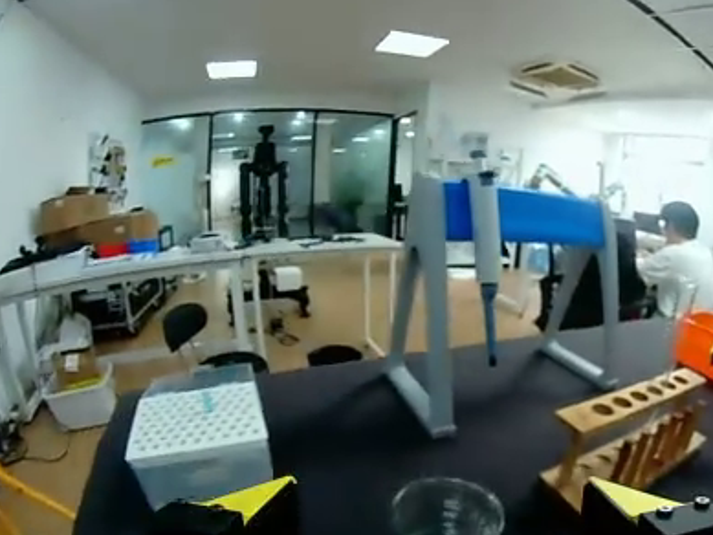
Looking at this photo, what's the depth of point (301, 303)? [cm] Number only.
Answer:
325.0
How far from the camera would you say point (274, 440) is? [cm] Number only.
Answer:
38.2
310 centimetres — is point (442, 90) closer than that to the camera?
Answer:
No
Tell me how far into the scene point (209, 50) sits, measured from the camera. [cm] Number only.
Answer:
357.7
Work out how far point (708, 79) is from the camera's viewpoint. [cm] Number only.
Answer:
227.3
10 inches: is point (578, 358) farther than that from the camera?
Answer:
Yes
